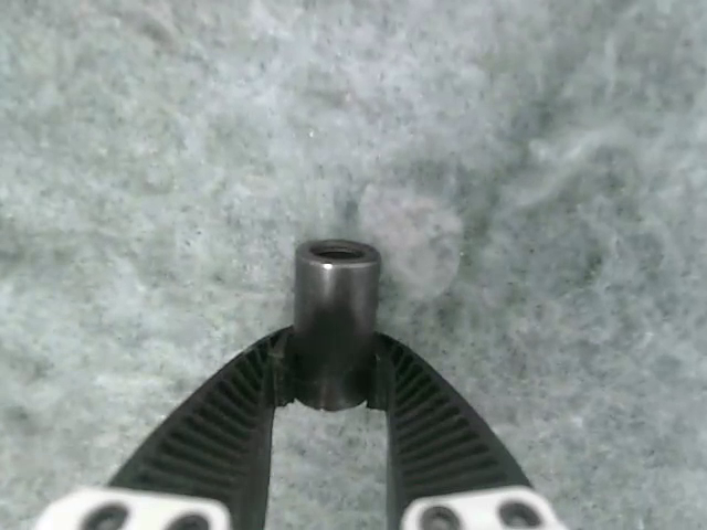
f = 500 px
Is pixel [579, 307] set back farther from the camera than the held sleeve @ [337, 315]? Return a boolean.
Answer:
true
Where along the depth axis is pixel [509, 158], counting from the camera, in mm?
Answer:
Maybe 127 millimeters.
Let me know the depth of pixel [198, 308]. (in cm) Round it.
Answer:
Around 13 centimeters.
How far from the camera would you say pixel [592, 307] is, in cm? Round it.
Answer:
That's 13 centimeters.
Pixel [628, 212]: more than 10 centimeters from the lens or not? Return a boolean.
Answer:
true
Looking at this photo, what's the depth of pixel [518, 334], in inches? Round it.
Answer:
Estimated at 5 inches.
